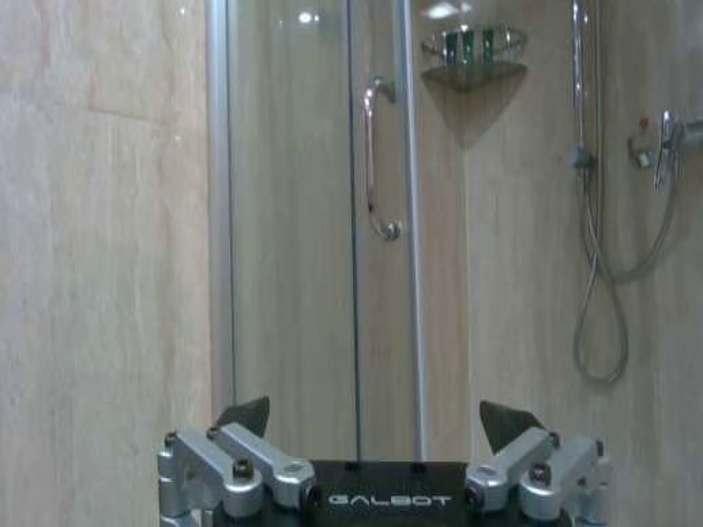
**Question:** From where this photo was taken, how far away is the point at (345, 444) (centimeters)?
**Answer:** approximately 61.3 centimeters

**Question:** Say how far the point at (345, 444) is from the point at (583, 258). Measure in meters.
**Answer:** approximately 0.855 meters

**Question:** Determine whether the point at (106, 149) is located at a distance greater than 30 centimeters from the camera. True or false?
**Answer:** true

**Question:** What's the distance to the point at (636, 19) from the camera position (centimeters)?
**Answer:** approximately 108.6 centimeters

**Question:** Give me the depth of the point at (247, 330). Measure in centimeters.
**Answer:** approximately 82.1 centimeters

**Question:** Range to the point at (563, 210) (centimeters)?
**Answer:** approximately 120.3 centimeters

